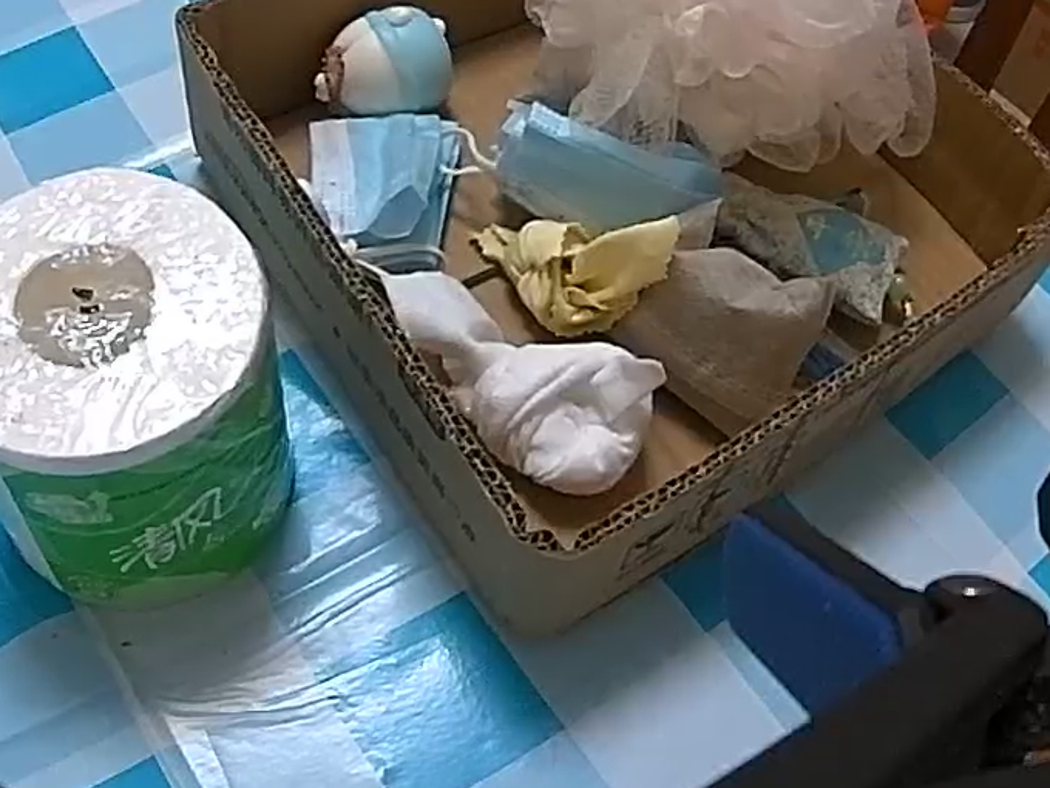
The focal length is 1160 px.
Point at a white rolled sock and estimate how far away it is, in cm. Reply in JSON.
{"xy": [564, 402], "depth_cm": 34.6}
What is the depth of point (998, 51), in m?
0.71
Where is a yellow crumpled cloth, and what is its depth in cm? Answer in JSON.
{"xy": [579, 271], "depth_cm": 37.6}
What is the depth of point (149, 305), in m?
0.30
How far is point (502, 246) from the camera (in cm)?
40.8
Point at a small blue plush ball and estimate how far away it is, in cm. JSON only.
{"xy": [386, 54], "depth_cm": 43.5}
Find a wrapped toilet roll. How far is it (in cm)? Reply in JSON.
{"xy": [108, 379], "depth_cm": 28.8}
